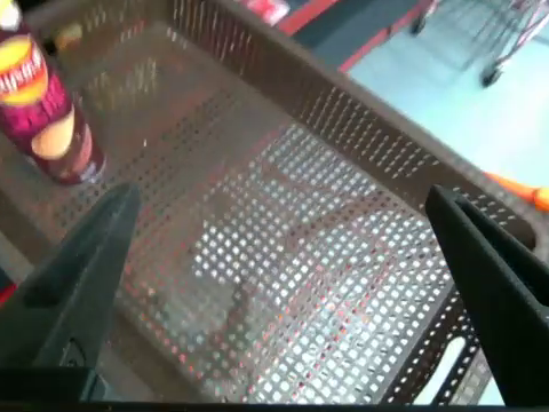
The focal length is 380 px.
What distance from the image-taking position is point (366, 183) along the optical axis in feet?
1.463

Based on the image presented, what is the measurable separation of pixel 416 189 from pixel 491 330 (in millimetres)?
350

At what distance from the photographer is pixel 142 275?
1.218 feet

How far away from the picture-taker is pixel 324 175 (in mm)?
444

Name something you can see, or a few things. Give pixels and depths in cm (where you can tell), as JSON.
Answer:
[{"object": "can", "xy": [32, 97]}, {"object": "basket floor", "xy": [295, 263], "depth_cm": 40.1}]

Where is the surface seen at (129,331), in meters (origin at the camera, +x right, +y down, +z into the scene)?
(-0.134, 0.116, 0.341)

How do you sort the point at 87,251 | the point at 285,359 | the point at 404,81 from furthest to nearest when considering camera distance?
the point at 404,81
the point at 285,359
the point at 87,251

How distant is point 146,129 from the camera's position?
43.0 cm

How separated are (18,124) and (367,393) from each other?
0.383 m

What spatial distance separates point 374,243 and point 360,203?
0.049 meters

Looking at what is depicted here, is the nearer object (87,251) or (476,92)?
(87,251)

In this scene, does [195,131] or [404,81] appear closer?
[195,131]

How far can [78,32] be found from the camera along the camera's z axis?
0.417 meters

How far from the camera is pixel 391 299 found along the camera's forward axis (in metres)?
0.400

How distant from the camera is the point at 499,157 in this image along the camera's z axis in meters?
1.389

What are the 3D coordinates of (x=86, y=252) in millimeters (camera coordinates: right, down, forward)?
(-44, 11, 86)

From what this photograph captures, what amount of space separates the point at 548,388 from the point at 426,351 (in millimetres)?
323

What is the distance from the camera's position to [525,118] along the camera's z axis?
58.40 inches
